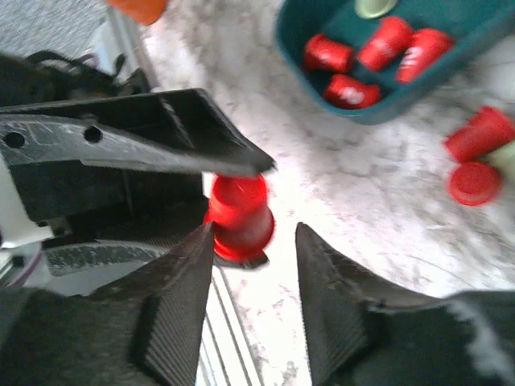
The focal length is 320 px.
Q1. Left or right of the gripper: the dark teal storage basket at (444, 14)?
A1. right

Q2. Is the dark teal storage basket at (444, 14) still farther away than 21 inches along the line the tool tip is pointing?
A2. no

